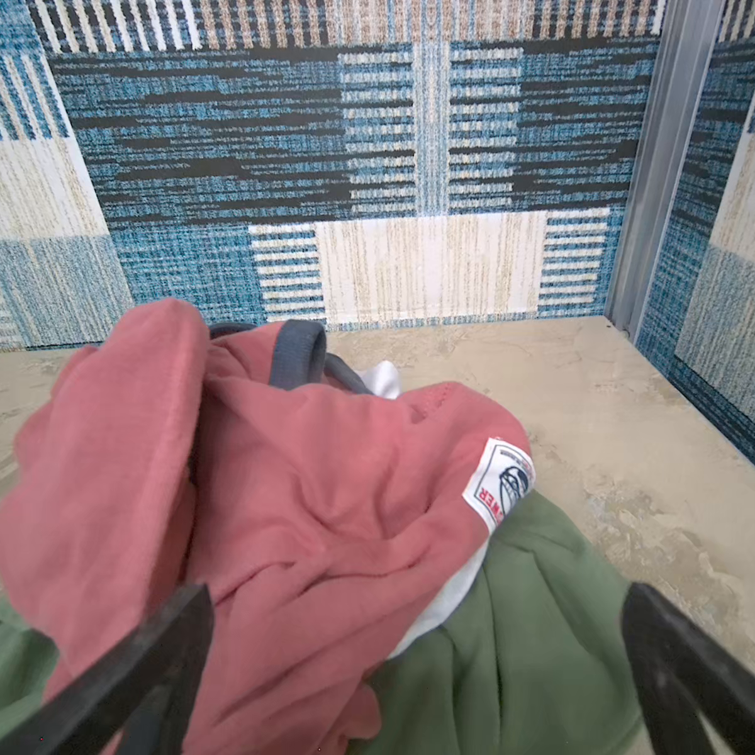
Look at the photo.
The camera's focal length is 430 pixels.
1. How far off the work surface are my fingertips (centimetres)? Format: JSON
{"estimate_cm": 12.4}
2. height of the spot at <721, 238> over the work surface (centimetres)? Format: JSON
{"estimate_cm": 10.2}
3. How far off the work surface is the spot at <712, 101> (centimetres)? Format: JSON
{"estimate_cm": 19.8}
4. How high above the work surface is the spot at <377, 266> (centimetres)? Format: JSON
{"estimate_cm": 5.4}
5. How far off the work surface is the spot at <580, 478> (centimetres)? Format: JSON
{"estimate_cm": 0.0}
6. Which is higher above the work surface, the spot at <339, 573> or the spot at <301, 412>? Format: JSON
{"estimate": "spot at <301, 412>"}
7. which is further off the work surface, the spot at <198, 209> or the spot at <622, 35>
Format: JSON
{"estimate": "spot at <622, 35>"}
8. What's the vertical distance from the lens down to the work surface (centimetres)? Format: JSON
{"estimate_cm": 21.7}
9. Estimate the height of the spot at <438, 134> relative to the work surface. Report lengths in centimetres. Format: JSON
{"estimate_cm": 17.6}
